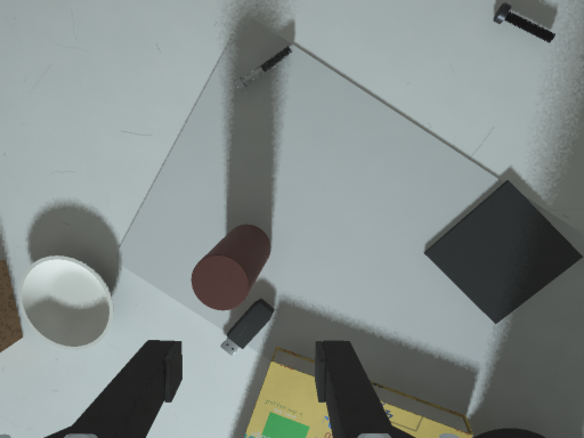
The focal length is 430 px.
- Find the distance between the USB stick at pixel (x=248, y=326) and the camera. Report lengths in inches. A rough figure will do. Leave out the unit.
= 13
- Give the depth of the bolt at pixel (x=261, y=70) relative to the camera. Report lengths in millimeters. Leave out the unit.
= 287
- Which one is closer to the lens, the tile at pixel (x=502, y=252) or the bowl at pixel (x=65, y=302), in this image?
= tile
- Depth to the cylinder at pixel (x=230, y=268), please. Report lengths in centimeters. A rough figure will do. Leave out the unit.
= 25
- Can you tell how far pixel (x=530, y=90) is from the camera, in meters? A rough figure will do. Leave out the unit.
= 0.28
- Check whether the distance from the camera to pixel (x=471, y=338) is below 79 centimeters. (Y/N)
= Y
